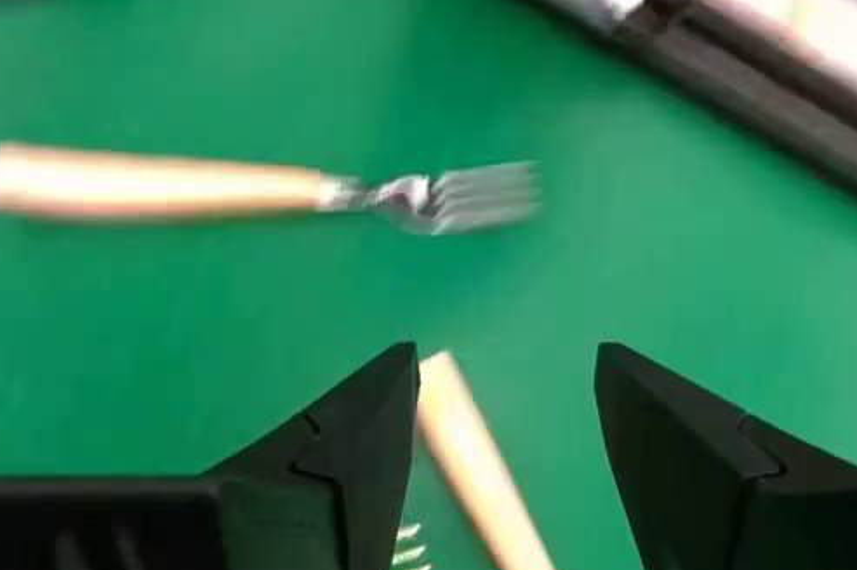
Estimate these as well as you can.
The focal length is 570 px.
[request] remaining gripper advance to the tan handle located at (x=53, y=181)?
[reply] 10.8 centimetres
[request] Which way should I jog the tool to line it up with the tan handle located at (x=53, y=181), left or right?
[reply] left
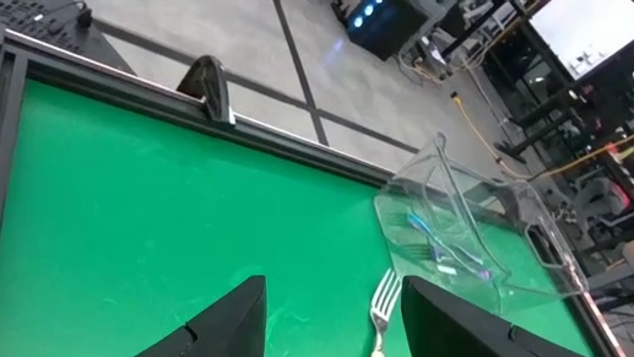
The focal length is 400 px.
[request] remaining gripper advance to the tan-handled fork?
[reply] 25.7 centimetres
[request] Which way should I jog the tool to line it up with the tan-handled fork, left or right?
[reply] right
